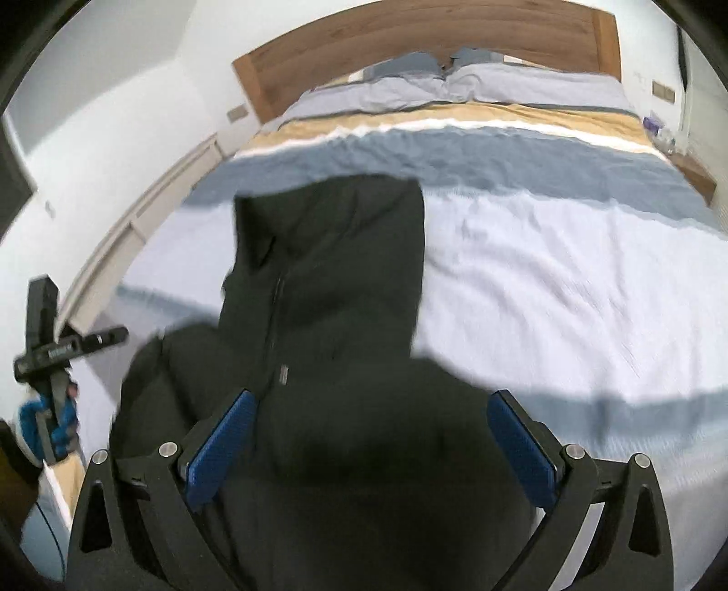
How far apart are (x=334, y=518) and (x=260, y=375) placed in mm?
164

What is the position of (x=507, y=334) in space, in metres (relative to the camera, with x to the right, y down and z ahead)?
(0.135, 0.024, 0.253)

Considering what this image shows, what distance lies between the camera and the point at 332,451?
0.201 meters

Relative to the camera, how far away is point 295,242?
309 mm

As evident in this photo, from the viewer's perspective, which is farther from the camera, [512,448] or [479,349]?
[479,349]

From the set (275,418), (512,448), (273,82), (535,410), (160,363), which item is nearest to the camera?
(512,448)

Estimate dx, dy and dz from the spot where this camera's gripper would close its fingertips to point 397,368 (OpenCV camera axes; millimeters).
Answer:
(22, 14, 104)

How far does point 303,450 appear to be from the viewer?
208mm

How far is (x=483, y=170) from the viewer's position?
43.2 centimetres

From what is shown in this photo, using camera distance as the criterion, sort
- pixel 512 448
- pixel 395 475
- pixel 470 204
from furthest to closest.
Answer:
1. pixel 470 204
2. pixel 395 475
3. pixel 512 448

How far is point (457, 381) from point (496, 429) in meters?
0.128

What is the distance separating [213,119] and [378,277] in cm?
191.6

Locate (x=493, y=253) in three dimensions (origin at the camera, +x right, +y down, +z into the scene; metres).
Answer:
(0.150, -0.068, 0.315)

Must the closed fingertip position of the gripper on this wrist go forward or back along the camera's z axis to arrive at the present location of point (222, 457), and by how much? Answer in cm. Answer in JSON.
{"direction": "back", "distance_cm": 5.4}

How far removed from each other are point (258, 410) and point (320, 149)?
71.3 cm

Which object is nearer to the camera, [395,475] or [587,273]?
[395,475]

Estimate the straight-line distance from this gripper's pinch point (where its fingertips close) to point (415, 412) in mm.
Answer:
91

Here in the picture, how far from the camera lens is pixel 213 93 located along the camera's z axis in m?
1.130

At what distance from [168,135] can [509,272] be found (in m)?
1.868

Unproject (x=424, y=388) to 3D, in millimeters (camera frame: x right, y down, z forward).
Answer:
(43, 63, 216)

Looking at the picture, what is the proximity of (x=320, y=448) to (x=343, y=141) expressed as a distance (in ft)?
2.477

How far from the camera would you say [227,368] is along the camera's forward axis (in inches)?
11.19

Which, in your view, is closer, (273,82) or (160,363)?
(160,363)

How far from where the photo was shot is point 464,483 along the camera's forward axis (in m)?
0.160

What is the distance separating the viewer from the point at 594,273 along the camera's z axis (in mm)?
254

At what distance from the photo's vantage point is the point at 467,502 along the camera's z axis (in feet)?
0.490

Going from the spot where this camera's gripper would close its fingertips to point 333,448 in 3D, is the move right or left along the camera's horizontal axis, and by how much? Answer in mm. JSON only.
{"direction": "left", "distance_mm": 30}
